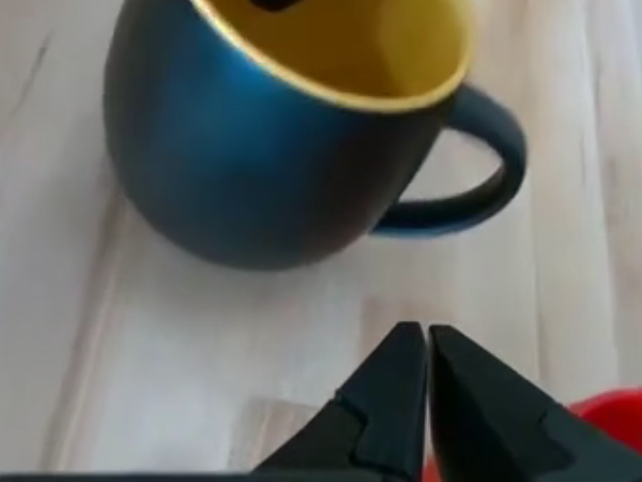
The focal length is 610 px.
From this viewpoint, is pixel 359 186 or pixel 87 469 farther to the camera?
pixel 87 469

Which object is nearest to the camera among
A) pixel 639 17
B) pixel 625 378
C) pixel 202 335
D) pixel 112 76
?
pixel 112 76

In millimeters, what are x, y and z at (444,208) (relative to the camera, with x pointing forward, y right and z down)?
(212, 44, -11)

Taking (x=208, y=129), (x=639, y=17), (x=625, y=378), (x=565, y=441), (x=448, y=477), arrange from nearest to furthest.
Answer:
(x=565, y=441) < (x=448, y=477) < (x=208, y=129) < (x=625, y=378) < (x=639, y=17)

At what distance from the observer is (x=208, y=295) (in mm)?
232

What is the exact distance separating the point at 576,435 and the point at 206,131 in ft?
0.372

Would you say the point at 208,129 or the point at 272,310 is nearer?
the point at 208,129

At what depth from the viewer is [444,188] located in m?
0.291

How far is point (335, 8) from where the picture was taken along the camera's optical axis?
0.200m

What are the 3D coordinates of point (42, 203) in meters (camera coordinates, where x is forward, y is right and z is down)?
(0.226, -0.099, -0.013)

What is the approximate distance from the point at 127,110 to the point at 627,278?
26.0 cm

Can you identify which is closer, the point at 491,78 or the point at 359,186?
the point at 359,186

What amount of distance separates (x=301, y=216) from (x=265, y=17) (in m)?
0.081

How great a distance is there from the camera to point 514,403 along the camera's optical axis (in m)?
0.071

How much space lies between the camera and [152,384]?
0.700 feet

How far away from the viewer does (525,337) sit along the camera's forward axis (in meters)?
0.272

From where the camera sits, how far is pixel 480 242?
11.20 inches

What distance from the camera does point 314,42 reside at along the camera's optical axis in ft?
0.692

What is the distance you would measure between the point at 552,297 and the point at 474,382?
0.745ft

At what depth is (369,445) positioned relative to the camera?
0.063m

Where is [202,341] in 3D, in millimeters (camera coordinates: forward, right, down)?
(225, -42, 36)

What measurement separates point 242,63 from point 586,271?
0.748ft

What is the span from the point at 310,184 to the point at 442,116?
0.133 feet
